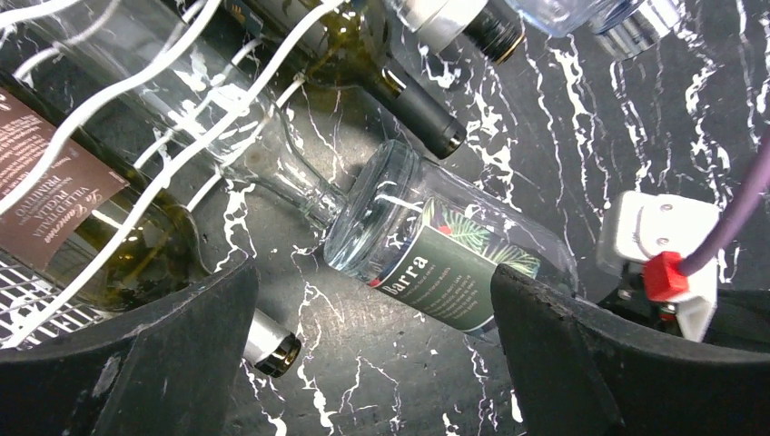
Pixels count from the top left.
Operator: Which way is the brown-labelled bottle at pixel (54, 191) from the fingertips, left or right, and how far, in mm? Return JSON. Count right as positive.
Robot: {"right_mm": -148}
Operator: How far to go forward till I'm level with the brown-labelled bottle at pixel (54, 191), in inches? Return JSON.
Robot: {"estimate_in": 1.8}
